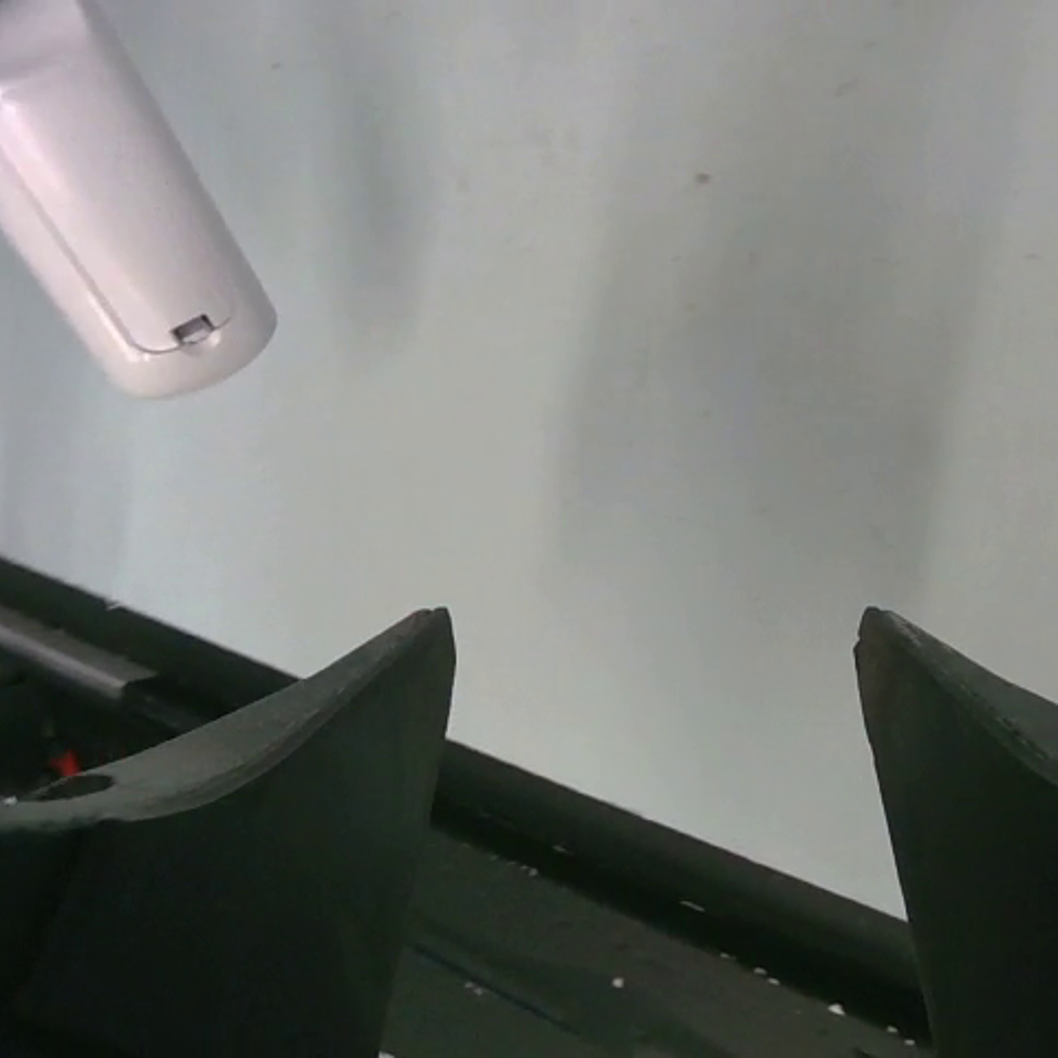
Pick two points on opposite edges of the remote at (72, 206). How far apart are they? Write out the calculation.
True span ≈ 4.5 cm
Edge pixels: (13, 244), (177, 141)
Span in the image = √((177 - 13)² + (244 - 141)²) = 194 px
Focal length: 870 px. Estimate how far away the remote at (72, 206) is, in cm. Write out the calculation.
Distance = focal length × true span / span in the image = 870 × 4.5 / 194 = 20.2 cm
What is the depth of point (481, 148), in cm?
35.2
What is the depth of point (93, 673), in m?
0.453
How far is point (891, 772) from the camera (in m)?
0.132
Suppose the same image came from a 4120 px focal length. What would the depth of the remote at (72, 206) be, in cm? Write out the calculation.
Distance = focal length × true span / span in the image = 4120 × 4.5 / 194 = 95.6 cm
